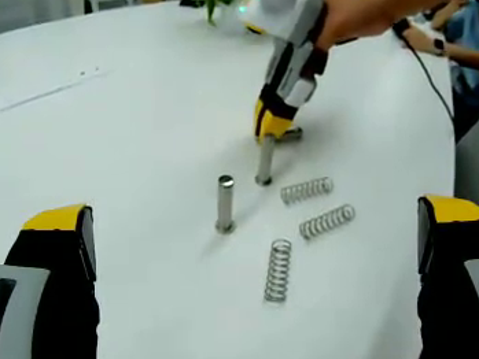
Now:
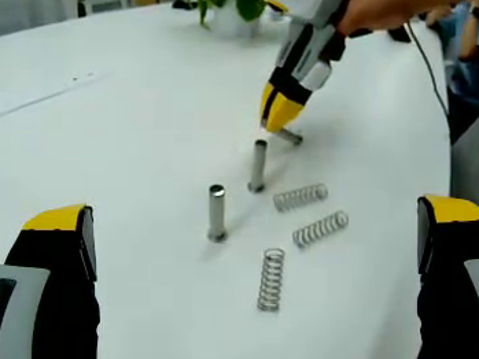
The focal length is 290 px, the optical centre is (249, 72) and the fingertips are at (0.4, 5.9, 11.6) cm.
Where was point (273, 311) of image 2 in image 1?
[279, 302]
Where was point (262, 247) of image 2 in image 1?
[270, 238]
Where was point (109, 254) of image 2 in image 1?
[111, 250]
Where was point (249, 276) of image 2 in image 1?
[255, 267]
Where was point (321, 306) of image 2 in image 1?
[328, 297]
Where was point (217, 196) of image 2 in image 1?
[226, 187]
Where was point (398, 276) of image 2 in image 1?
[399, 274]
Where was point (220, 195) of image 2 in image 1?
[229, 185]
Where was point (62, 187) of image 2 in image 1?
[66, 180]
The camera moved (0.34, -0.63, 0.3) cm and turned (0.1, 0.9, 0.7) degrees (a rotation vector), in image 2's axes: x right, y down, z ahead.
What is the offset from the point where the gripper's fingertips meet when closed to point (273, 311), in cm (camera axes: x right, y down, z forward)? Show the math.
Match in image 1: (279, 302)
Lens distortion: too large to triangulate
Depth ~ 15.5 cm
Right of the camera ~ 1.7 cm
Down from the camera ~ 17.2 cm
From the fingertips = (right, down, depth) - fingertips = (1.7, 17.2, 15.5) - (0.4, 5.9, 11.6) = (1.3, 11.3, 3.9) cm
Between the fingers? no
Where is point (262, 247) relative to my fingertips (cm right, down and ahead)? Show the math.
Match in image 1: (270, 238)
Lens distortion: too large to triangulate
Depth ~ 21.3 cm
Right of the camera ~ 1.1 cm
Down from the camera ~ 14.8 cm
From the fingertips = (right, down, depth) - fingertips = (1.1, 14.8, 21.3) - (0.4, 5.9, 11.6) = (0.7, 8.9, 9.7) cm
Between the fingers? no
